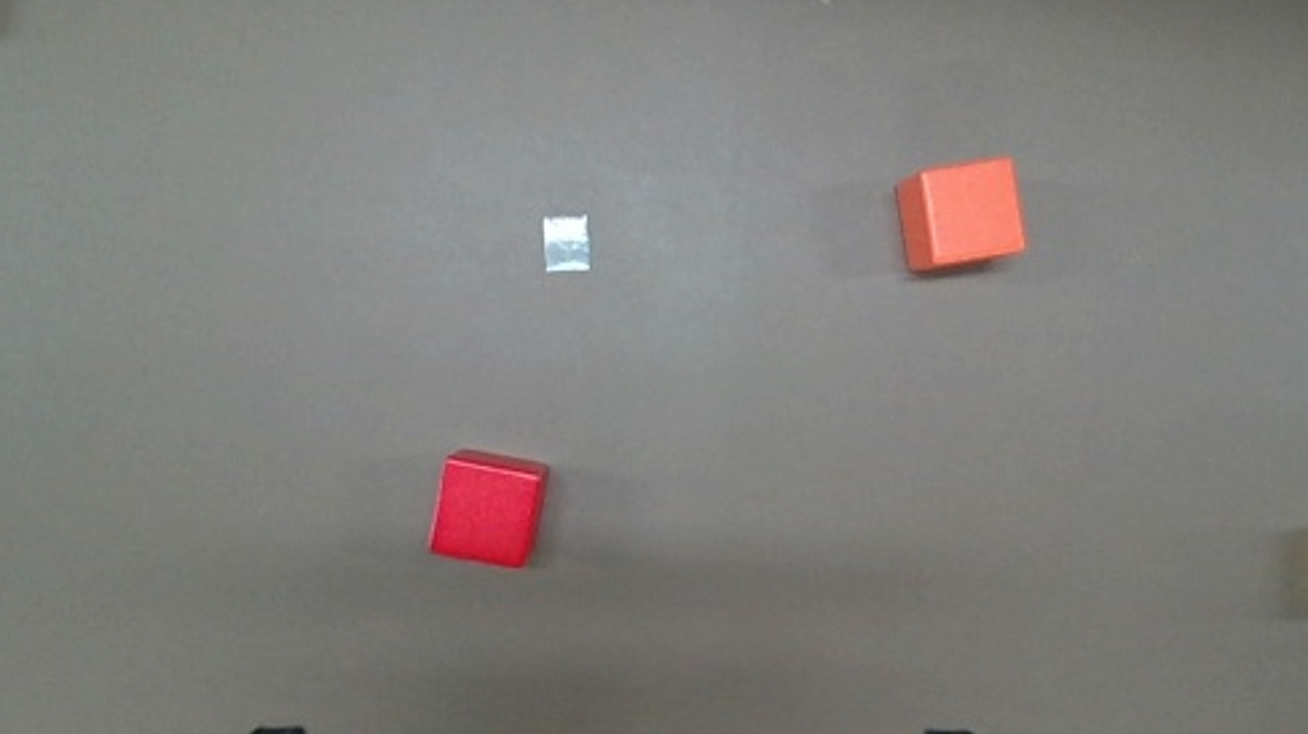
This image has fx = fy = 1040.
Suppose a coordinate system puts the red block located at column 489, row 491 at a lower x than the orange cube located at column 963, row 204. Toward which image side, right or left, does x increase?
Right.
Keeping the orange cube located at column 963, row 204 visible while masking the red block located at column 489, row 491, from which side of the image should a card slide in: right or left?
Left.
